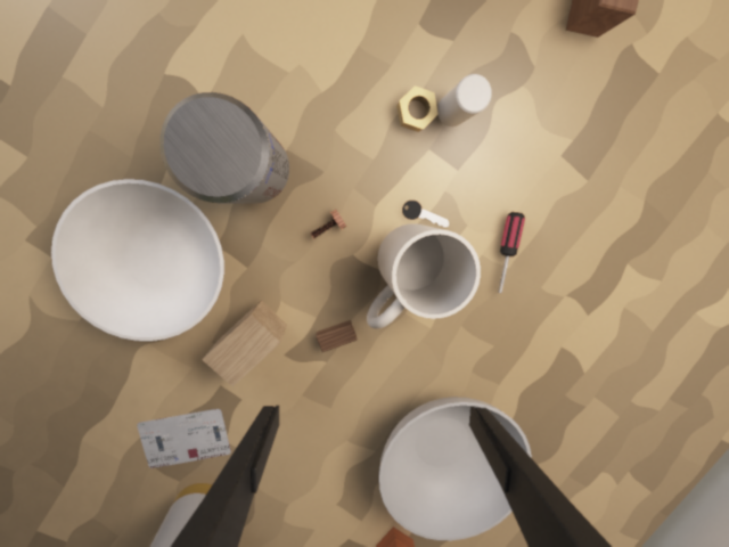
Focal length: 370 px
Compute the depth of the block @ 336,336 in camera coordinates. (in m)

0.365

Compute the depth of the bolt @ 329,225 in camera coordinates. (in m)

0.347

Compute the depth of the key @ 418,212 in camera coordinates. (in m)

0.362

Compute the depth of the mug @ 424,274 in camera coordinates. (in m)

0.373

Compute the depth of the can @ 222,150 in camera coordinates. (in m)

0.225

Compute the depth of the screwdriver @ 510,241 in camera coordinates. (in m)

0.361

